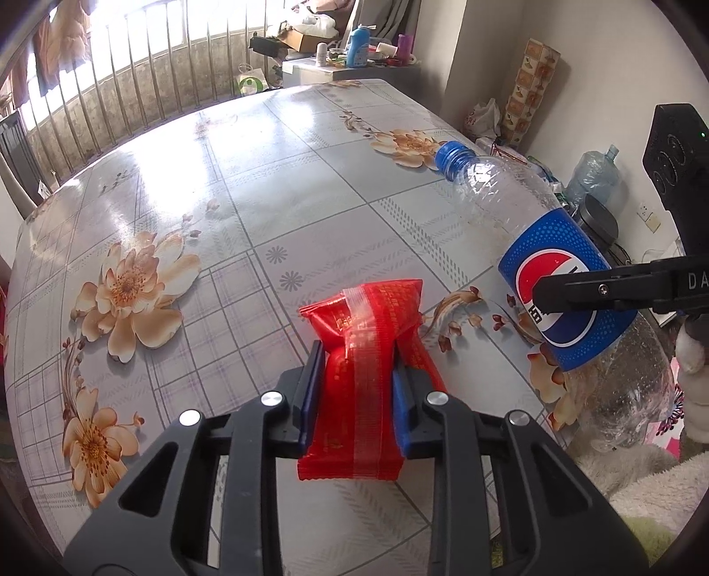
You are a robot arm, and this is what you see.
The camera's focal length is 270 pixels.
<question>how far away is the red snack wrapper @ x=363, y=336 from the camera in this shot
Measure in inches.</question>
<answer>4.0</answer>
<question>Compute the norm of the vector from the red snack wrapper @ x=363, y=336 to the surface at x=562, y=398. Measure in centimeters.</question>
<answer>14.8</answer>
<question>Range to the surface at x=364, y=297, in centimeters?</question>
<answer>11.6</answer>
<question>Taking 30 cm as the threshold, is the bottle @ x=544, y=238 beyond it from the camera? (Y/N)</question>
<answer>N</answer>
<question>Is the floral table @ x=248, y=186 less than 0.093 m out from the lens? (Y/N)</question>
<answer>N</answer>
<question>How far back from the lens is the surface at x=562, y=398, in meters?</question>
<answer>0.130</answer>
